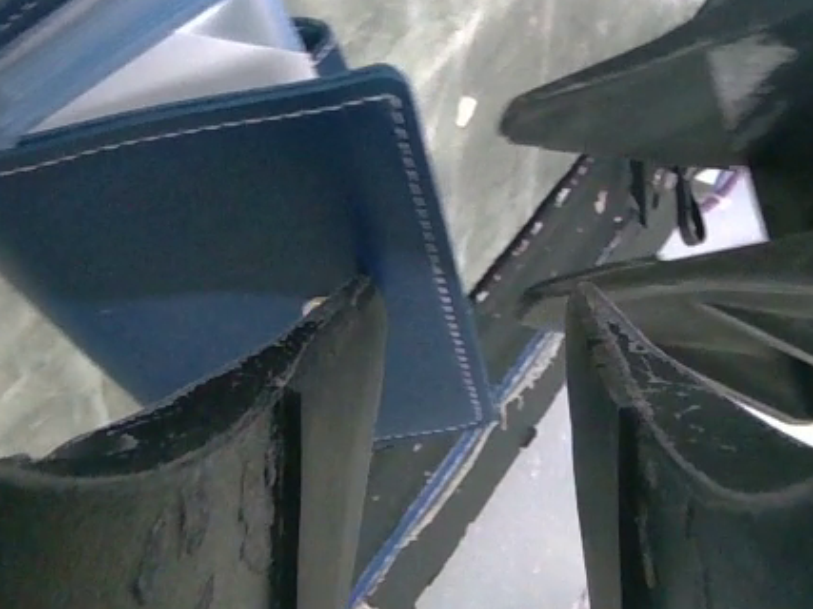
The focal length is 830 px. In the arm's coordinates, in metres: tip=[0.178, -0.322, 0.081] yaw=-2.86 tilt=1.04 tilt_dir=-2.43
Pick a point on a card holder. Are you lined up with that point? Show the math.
Card holder: pixel (174, 217)
Going straight down, the gripper lands at: (463, 286)
Gap right in the picture ≈ -0.035 m
Gap up in the picture ≈ 0.023 m
Picture right, in the arm's axes = (cos(yaw), sin(yaw)) = (cos(-2.86), sin(-2.86)) = (-0.961, -0.278)
Picture up, in the arm's axes = (-sin(yaw), cos(yaw)) = (0.278, -0.961)
Move = gap right × picture right + gap up × picture up = -0.035 × (-0.961, -0.278) + 0.023 × (0.278, -0.961) = (0.040, -0.012) m
Goal = tip + move = (0.178, -0.322) + (0.040, -0.012) = (0.218, -0.334) m
Distance to move = √(0.040² + (-0.012)²) = 0.042 m
Lined up (within 0.02 m)? 0.042 ≥ 0.02, so no
